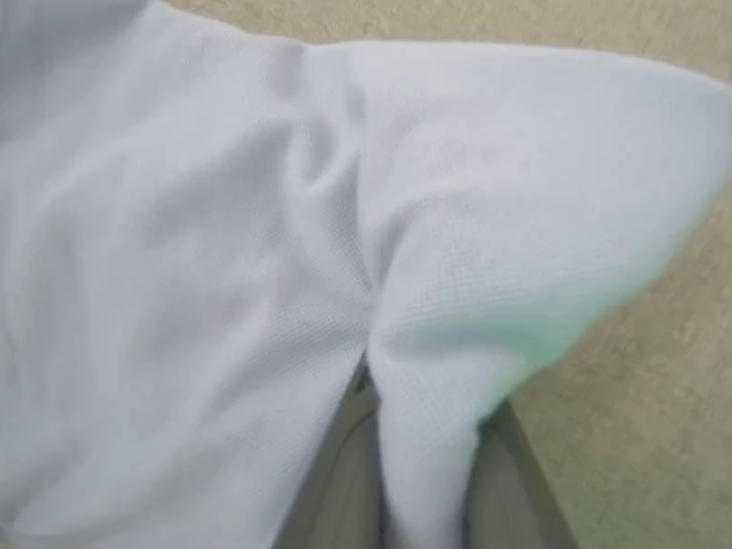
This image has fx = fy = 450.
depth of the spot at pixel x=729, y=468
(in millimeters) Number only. 104
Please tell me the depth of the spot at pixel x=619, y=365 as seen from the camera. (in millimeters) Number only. 120
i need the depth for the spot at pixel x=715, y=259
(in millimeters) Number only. 125
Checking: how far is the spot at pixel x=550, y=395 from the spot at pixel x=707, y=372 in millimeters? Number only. 45
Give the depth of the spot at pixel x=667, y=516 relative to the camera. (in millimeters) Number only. 104
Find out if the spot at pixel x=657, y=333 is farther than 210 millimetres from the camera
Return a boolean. false
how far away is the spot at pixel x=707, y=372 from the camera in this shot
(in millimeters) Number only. 114
